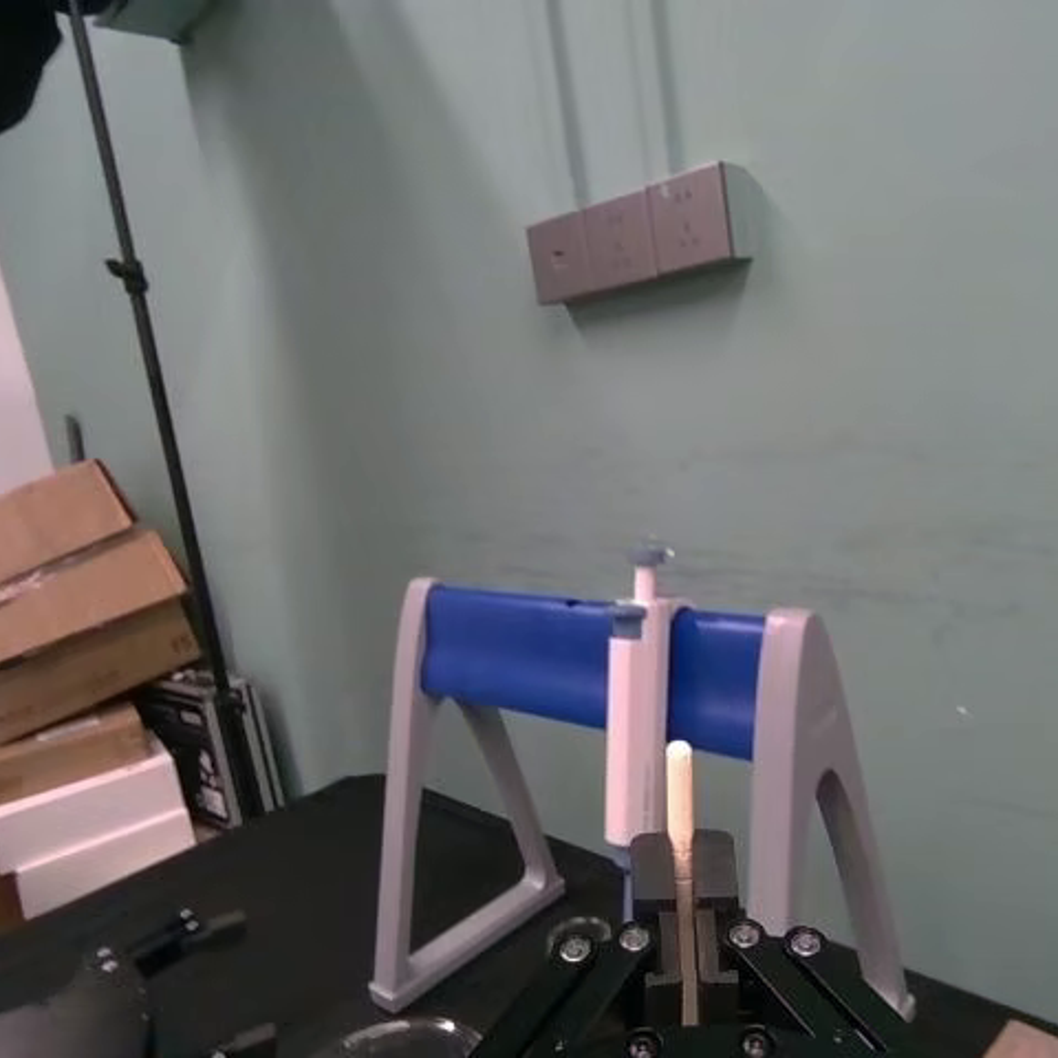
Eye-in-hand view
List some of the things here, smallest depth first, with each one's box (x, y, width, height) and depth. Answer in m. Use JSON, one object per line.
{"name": "blue and white pipette stand", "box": [370, 547, 545, 469], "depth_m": 0.429}
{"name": "electrical wall socket", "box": [648, 163, 106, 113], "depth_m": 0.806}
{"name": "electrical wall socket", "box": [582, 190, 75, 101], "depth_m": 0.869}
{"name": "electrical wall socket", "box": [527, 212, 70, 92], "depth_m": 0.932}
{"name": "white box", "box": [15, 809, 179, 108], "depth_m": 1.585}

